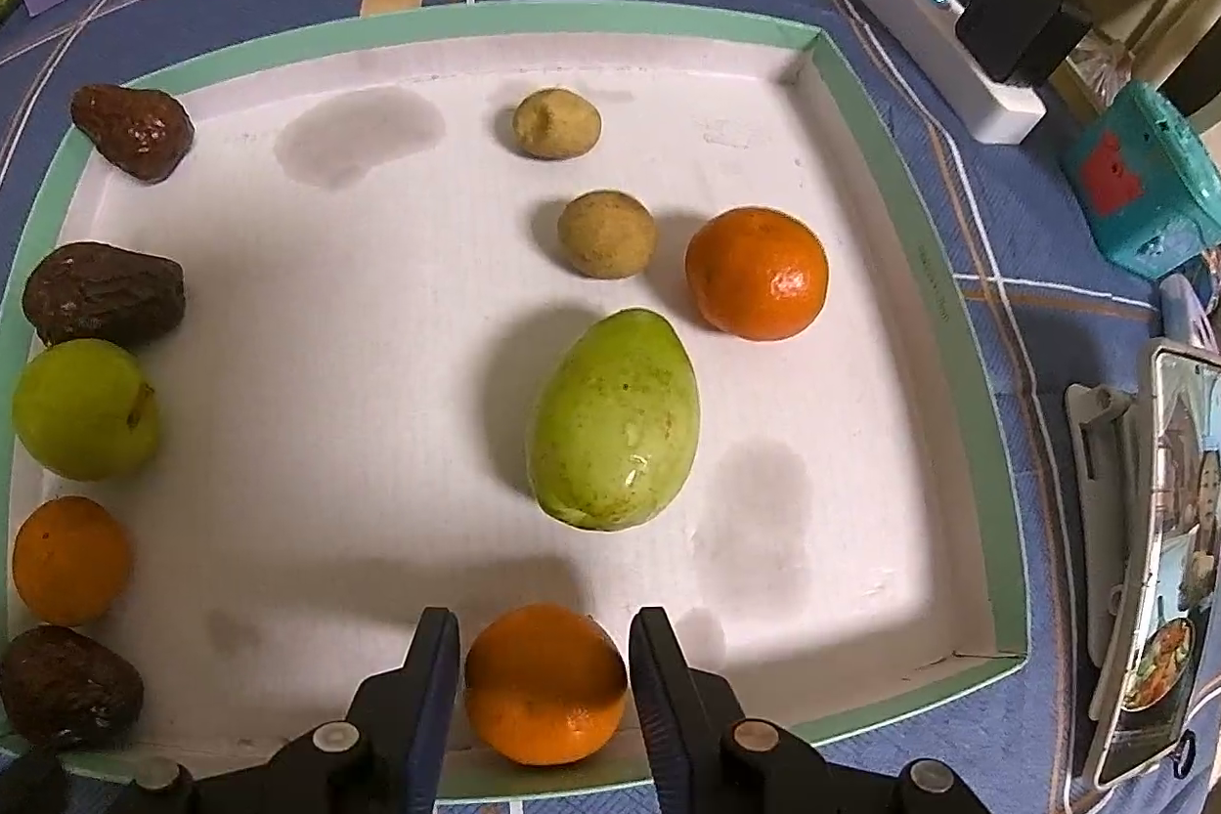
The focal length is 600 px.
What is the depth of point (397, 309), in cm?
16.1
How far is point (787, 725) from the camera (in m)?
0.138
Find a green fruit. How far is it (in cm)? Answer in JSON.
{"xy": [615, 432], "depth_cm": 11.9}
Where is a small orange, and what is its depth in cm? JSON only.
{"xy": [71, 560], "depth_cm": 11.6}
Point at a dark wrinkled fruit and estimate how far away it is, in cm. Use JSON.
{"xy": [142, 132], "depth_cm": 14.6}
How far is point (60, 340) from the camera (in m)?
0.132
